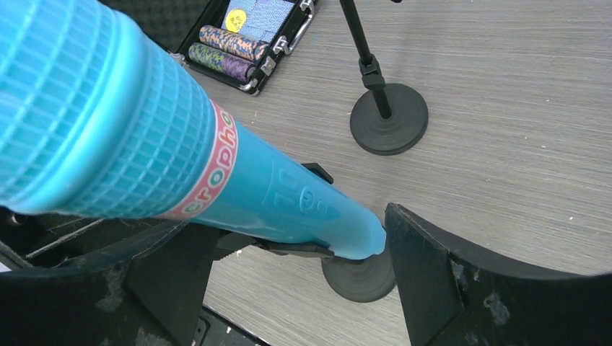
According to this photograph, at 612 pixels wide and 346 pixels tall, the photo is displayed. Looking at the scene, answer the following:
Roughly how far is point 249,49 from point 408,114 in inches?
12.28

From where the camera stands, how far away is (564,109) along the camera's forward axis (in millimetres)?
386

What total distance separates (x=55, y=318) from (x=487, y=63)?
52.1cm

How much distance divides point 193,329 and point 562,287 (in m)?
0.114

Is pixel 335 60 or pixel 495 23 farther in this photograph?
pixel 335 60

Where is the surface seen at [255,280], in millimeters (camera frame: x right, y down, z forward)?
(-80, 164, 477)

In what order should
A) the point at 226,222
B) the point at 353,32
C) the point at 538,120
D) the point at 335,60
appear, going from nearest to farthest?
the point at 226,222, the point at 353,32, the point at 538,120, the point at 335,60

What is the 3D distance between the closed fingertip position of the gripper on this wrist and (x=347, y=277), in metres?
0.292

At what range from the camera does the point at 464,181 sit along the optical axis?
407 millimetres

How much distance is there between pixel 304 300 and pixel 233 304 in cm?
11.8

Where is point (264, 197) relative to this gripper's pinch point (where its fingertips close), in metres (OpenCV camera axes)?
(-0.011, -0.009, -0.049)

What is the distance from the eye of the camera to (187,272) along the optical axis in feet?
0.357

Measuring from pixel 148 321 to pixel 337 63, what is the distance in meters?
0.518

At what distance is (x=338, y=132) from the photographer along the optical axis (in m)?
0.498

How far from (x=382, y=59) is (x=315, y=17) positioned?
17.4 cm

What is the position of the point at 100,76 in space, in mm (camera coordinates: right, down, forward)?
(-38, -18, 57)

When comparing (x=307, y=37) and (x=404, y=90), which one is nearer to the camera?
(x=404, y=90)

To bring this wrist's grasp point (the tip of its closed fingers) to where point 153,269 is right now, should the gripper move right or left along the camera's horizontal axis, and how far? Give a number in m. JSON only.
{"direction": "left", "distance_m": 0.039}

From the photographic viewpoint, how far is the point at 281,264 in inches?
18.45

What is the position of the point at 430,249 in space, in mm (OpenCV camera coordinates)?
(37, 23, 95)

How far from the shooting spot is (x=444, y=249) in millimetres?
87

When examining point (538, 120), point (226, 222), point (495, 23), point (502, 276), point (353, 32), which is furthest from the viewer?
point (495, 23)

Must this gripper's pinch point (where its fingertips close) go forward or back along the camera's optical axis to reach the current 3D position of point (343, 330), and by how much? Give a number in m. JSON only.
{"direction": "forward", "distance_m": 0.259}

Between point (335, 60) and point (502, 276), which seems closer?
point (502, 276)

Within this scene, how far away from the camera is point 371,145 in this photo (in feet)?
1.486

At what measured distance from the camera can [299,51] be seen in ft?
1.893

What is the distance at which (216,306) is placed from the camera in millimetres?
488
